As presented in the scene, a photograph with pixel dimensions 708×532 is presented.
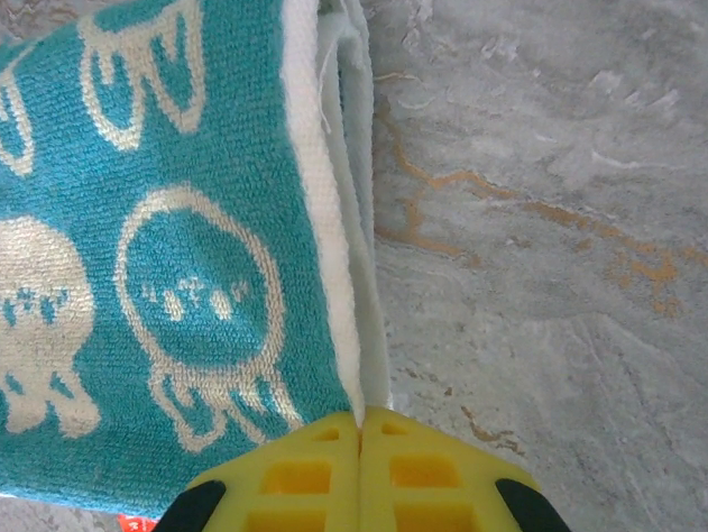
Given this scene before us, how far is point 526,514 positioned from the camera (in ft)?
0.181

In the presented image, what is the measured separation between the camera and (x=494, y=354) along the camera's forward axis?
97 millimetres

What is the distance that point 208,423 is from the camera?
10.6 centimetres

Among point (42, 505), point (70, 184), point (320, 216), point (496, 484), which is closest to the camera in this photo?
point (496, 484)

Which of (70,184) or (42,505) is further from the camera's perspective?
(42,505)

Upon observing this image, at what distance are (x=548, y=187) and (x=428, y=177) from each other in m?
0.026

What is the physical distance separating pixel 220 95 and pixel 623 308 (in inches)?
3.63

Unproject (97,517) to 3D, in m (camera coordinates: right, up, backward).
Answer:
(-0.083, -0.082, -0.141)

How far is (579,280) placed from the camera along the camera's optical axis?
0.091 meters

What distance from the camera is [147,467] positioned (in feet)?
0.364

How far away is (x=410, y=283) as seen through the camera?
10.3 centimetres

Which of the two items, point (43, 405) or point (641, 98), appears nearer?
point (641, 98)

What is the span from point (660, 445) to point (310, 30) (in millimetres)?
105

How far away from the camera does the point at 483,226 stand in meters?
0.097

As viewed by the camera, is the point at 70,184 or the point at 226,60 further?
the point at 70,184

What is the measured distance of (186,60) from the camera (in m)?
0.089

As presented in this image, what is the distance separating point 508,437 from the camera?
0.318 feet

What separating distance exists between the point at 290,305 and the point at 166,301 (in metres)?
0.034

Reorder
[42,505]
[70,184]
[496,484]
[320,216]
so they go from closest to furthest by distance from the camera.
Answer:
1. [496,484]
2. [320,216]
3. [70,184]
4. [42,505]

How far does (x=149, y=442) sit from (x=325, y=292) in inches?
2.65

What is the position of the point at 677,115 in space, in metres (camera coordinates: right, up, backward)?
(0.063, 0.029, -0.084)

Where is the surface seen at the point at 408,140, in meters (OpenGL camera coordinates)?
(0.013, 0.029, -0.102)

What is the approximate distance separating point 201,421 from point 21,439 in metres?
0.064
